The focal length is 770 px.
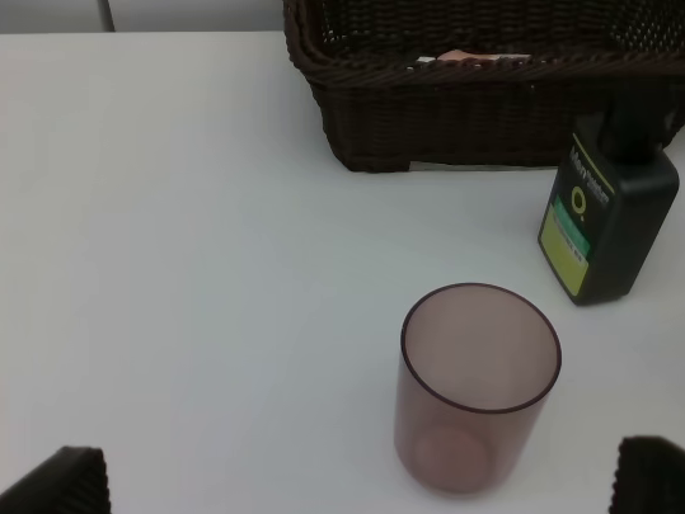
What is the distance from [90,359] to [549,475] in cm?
25.2

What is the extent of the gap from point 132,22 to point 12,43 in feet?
0.32

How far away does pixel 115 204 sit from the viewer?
51.0 cm

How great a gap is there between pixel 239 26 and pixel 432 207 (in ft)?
0.90

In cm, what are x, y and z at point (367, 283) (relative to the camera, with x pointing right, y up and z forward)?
(1.6, -1.6, 47.1)

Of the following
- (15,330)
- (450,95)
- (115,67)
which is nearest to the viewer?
(15,330)

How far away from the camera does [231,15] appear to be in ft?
2.19

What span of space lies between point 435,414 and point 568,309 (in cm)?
17.5

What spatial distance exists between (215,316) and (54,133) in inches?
8.25

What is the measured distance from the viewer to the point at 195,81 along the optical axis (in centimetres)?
60.5

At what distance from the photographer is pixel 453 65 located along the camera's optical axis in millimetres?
458

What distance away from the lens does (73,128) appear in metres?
0.56

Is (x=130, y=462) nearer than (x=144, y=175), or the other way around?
(x=130, y=462)

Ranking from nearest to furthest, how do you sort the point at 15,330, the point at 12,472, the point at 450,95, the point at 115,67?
the point at 12,472
the point at 15,330
the point at 450,95
the point at 115,67

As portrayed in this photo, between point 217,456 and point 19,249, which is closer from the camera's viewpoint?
point 217,456

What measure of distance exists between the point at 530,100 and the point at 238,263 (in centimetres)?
20.8

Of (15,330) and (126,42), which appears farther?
(126,42)

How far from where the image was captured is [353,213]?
511mm

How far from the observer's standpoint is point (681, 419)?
1.354 feet

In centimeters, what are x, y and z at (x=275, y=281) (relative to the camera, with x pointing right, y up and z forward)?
(-4.1, -1.5, 46.9)

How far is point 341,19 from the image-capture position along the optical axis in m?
0.61

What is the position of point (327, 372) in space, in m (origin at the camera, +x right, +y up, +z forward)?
(-0.008, -0.064, 0.424)

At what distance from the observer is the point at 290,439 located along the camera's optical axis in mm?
396
